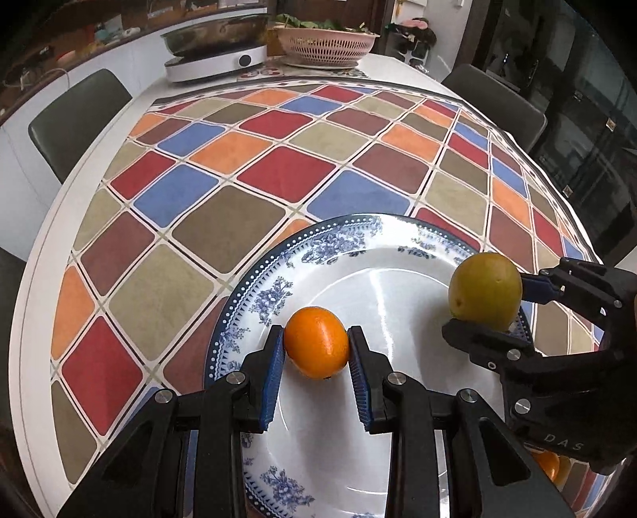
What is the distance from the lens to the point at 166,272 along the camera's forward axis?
150 mm

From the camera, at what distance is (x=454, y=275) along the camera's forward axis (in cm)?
12.1

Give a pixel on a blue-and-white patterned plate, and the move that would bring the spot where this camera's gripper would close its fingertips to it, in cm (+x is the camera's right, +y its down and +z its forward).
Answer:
(278, 279), offset (-2.1, -3.0, 1.1)

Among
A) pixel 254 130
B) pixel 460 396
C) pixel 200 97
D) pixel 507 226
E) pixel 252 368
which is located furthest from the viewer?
pixel 200 97

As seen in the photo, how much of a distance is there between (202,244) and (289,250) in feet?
0.222

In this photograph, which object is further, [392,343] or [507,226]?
[507,226]

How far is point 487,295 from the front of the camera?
0.103 metres

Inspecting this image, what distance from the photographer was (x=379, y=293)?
0.488 ft

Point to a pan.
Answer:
[217,48]

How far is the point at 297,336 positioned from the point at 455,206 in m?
0.197

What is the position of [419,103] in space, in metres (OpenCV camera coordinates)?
(0.195, -0.318, 0.354)

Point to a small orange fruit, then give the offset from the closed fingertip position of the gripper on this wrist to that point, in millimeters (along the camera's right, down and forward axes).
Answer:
(316, 342), offset (0, -4, -28)

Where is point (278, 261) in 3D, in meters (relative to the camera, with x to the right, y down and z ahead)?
(-0.022, -0.006, 0.145)

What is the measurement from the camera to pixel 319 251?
15.3cm

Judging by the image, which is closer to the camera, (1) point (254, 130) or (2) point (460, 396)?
(2) point (460, 396)

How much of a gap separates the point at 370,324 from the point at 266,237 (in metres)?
0.091

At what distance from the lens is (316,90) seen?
12.83 inches

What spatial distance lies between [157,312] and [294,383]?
99 mm

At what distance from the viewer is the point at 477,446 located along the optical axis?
0.135 feet

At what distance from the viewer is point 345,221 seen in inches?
6.39
